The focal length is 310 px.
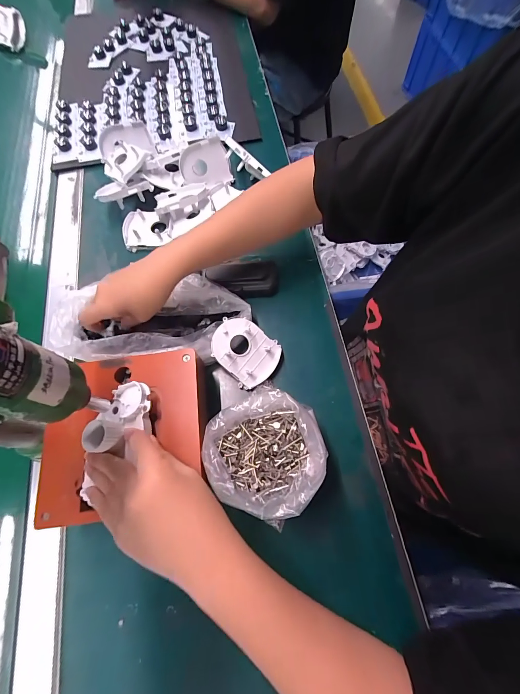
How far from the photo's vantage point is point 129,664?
0.307 meters

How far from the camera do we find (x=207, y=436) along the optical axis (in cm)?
29.9

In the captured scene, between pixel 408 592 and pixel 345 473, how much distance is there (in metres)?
0.117

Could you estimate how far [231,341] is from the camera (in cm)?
37.3

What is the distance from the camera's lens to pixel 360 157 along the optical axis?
0.280m

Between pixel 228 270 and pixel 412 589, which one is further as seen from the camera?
pixel 228 270

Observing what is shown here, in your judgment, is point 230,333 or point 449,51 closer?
point 230,333

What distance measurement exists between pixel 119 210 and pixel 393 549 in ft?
1.880

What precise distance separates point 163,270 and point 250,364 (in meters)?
0.146

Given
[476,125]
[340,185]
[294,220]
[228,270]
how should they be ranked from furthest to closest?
[228,270] → [294,220] → [340,185] → [476,125]

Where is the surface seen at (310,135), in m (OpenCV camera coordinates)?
(0.223, -0.935, 1.320)

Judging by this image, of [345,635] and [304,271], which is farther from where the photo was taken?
[304,271]

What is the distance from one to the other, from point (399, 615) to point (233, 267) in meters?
0.409

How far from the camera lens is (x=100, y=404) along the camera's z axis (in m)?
0.271

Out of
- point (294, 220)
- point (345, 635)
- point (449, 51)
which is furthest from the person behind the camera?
point (449, 51)

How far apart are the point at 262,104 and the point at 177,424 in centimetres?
58.9

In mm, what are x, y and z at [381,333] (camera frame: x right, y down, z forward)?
(107, -12, 268)

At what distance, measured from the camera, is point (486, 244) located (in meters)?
0.207

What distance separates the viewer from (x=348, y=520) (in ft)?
1.094

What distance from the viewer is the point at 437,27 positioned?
1.180 metres

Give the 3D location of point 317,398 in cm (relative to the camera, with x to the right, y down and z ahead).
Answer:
(7.0, 6.2, 37.6)

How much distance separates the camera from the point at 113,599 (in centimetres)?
32.2

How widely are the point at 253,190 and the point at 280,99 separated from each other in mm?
728
